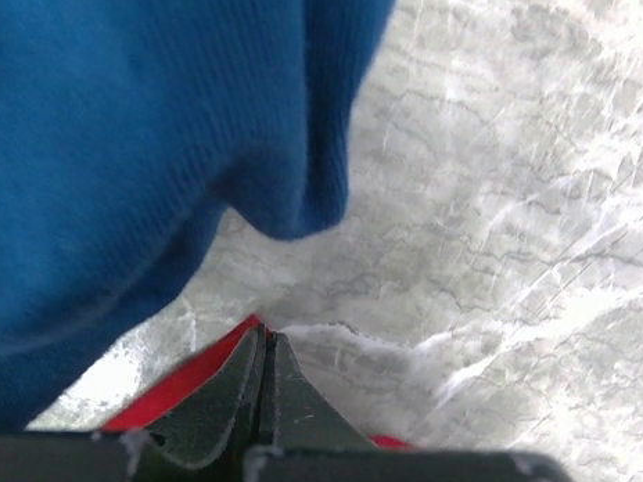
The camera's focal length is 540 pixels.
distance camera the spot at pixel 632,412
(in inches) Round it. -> 7 in
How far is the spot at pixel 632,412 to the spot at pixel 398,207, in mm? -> 107 mm
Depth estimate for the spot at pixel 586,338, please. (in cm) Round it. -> 17 cm
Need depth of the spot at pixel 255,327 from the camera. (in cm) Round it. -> 15 cm
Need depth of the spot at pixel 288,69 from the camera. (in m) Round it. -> 0.05 m
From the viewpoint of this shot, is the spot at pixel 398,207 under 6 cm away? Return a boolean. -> false
